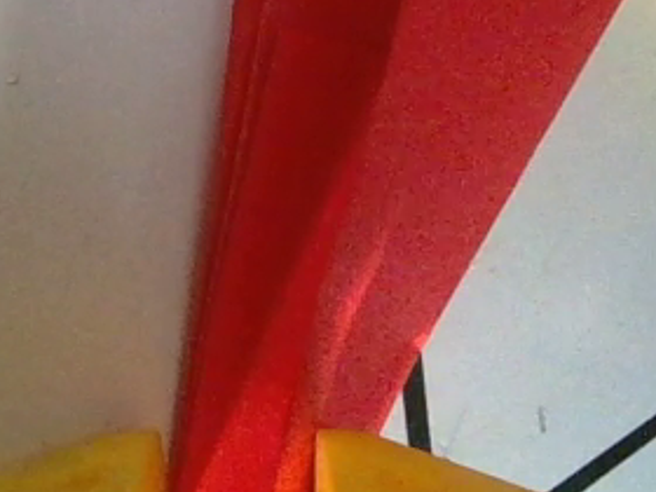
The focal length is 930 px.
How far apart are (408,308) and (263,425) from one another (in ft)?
0.072

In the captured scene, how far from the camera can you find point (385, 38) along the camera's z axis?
3.69 inches

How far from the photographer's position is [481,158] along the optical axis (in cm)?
10.3

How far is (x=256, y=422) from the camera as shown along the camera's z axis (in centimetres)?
10.0

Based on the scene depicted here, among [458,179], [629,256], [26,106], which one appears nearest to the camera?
[26,106]

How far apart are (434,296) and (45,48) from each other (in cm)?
5.4

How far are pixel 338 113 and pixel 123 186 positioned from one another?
0.077 ft

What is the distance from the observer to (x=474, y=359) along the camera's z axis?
0.422 ft

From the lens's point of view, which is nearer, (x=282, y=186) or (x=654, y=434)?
(x=282, y=186)

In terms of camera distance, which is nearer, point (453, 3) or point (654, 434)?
point (453, 3)

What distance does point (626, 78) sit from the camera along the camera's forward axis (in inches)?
5.66

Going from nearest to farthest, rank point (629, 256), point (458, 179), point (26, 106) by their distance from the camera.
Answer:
1. point (26, 106)
2. point (458, 179)
3. point (629, 256)

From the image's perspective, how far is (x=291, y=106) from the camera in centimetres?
9.4

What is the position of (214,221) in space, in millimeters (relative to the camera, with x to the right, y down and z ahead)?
(-12, -3, 97)

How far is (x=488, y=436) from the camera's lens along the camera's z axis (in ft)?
0.437

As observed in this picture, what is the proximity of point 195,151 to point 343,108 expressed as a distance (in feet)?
0.052

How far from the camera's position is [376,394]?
0.367 ft

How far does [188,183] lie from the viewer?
94 mm

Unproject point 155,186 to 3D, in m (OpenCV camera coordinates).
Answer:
(-0.017, -0.006, 0.091)

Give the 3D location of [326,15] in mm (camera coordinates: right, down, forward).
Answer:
(0, -23, 92)

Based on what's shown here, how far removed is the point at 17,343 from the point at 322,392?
0.035 meters
